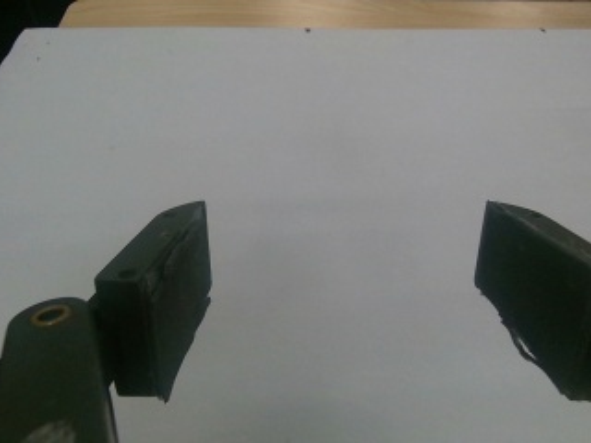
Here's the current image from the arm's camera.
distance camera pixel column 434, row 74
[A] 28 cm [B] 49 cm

[A]

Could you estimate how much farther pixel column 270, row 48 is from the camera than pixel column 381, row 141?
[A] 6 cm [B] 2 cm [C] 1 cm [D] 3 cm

[A]

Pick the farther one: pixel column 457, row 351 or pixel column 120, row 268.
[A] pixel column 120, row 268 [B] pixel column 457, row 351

[B]

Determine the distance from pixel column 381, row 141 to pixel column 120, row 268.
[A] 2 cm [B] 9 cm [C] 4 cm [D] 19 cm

[D]

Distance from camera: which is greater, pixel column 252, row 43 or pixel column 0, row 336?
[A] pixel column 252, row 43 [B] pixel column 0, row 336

[A]

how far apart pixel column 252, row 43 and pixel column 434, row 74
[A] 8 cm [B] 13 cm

[B]

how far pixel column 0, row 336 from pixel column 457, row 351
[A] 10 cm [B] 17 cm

[B]

